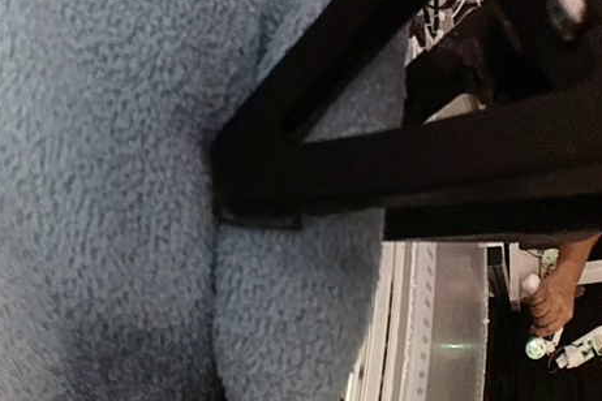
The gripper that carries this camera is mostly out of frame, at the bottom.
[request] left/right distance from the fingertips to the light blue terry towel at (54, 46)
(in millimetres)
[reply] 34 mm left
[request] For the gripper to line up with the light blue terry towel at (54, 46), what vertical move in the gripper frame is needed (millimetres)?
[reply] 79 mm up
